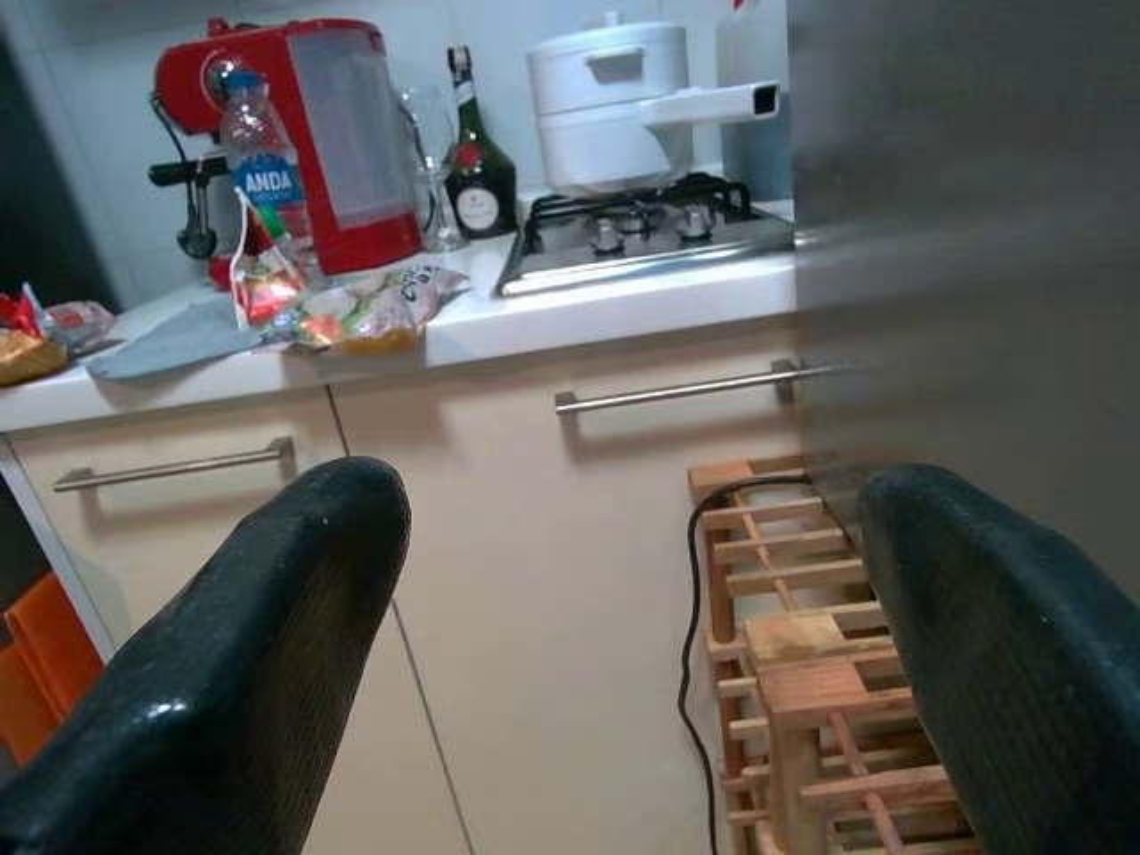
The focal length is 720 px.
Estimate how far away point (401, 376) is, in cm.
59.0
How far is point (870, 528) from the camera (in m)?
0.10
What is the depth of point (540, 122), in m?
0.84
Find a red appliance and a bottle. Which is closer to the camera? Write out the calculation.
Red appliance: pixel (323, 66), depth ≈ 80.4 cm
Bottle: pixel (255, 141), depth ≈ 64.3 cm
Compare the depths: 64.3 < 80.4
Closer to the camera: bottle
